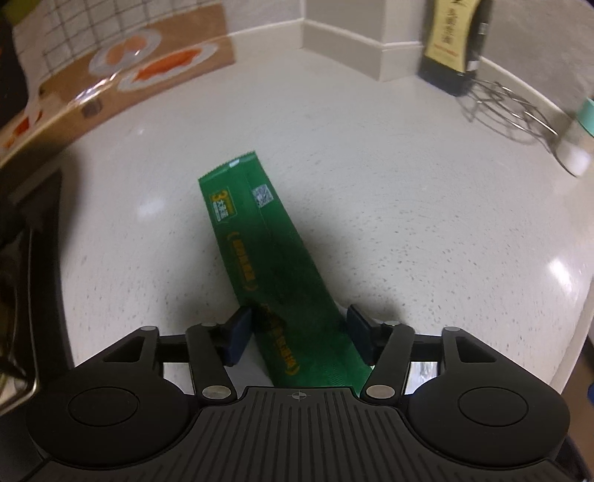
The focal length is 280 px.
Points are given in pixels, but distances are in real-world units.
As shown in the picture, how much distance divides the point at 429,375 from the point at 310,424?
0.371 ft

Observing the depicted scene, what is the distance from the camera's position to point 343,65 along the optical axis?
36.2 cm

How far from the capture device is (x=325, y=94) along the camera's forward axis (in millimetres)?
308

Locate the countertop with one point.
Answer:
(408, 223)

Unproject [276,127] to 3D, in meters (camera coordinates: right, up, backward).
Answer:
(-0.022, 0.121, -0.270)

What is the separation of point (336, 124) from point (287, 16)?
295 millimetres

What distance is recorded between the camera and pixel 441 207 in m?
0.207

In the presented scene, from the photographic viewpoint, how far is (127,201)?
0.224 meters

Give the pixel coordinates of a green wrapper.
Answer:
(267, 267)

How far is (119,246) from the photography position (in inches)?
7.77

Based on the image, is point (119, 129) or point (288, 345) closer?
point (288, 345)

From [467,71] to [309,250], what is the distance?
35.6 cm

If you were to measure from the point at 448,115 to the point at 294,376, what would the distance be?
0.340 meters

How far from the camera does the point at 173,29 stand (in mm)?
287

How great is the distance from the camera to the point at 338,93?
1.010 feet

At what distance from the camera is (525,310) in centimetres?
15.3

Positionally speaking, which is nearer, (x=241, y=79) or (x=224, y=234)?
(x=224, y=234)

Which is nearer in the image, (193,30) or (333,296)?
(333,296)

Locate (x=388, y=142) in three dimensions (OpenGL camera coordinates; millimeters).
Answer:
(90, 102, -253)
